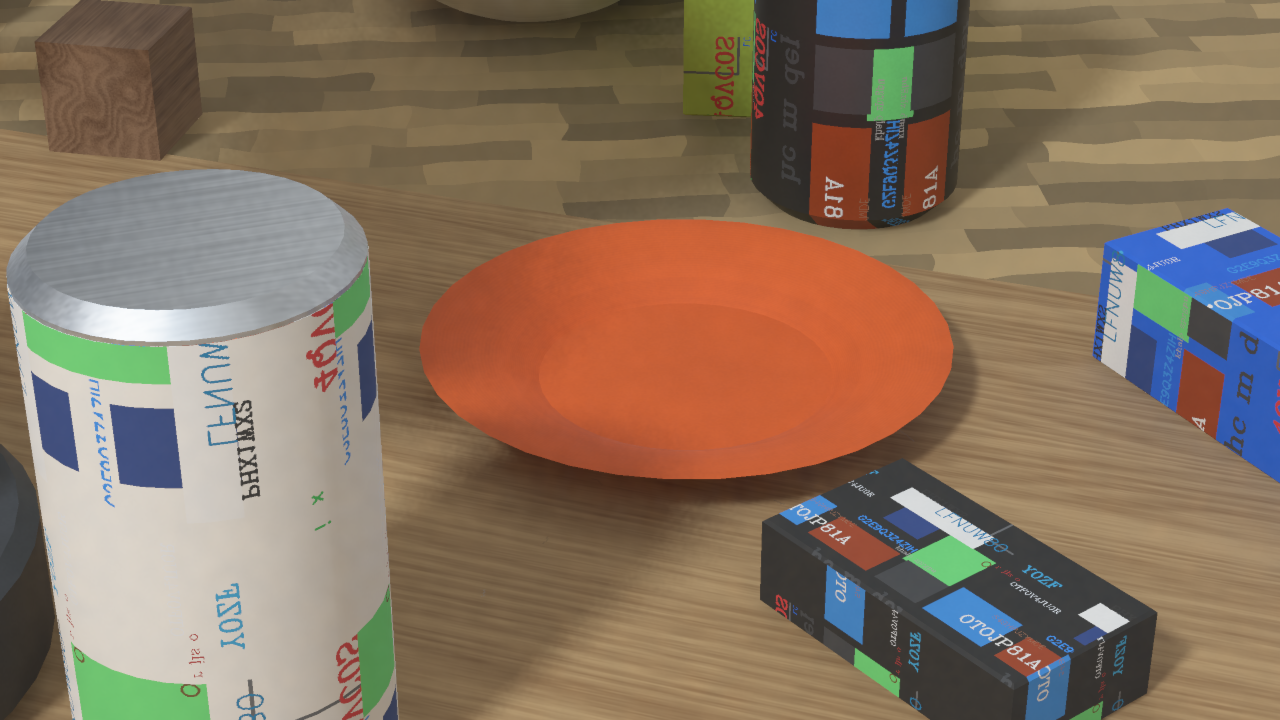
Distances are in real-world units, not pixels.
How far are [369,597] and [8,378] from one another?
213mm

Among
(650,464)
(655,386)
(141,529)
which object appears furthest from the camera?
(655,386)

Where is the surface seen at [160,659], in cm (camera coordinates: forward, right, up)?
(44.2, -9.0, -5.6)

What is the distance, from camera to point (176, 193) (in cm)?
45.0

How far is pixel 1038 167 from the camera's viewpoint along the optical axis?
2.459ft

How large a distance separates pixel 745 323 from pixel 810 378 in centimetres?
3.4

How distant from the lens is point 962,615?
0.50m

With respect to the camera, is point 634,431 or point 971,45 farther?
point 971,45

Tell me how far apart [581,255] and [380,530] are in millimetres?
218

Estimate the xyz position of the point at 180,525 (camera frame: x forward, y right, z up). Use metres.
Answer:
(0.426, -0.083, -0.030)

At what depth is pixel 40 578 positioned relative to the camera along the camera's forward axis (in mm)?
513

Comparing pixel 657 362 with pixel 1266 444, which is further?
pixel 657 362

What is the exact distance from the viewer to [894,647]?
0.51 metres

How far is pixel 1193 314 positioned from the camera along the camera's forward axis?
1.964 feet

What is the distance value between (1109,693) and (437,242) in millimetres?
278

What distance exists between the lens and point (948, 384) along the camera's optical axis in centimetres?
62.9

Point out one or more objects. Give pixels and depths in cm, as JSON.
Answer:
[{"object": "cube", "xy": [119, 79], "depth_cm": 74.1}, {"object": "box", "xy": [954, 603], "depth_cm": 50.2}]

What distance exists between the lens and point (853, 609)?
1.684ft
